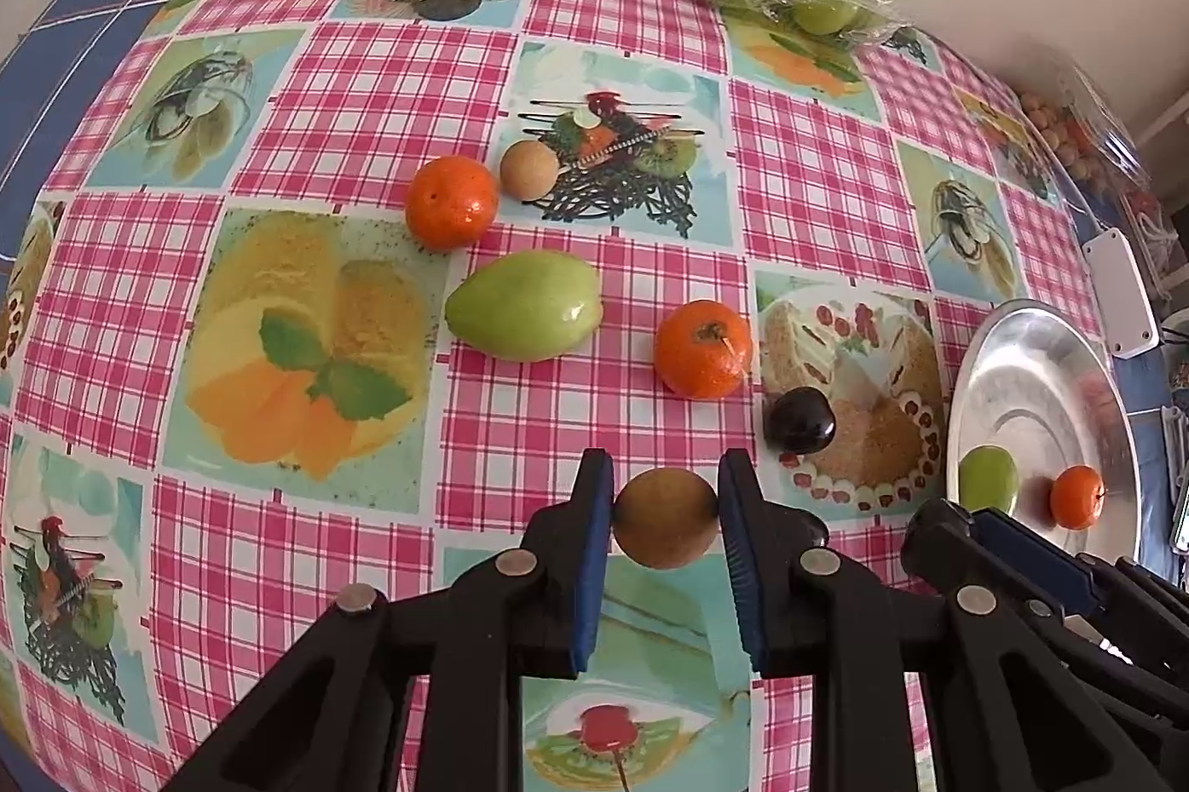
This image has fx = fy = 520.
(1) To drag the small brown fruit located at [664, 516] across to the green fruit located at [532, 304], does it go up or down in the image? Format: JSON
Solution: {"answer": "up"}
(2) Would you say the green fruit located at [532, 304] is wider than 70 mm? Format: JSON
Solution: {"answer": false}
